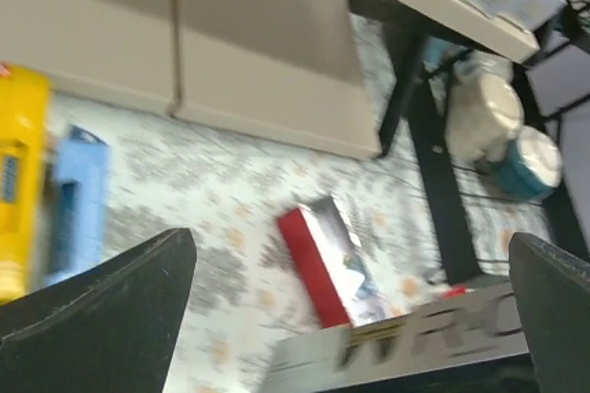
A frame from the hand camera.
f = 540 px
[INFO] the yellow carton seen at (6, 168) sideways distance from gripper: Left by 0.219 m
[INFO] fingers to the yellow carton seen at (6, 168) forward along the tool axis: 0.137 m
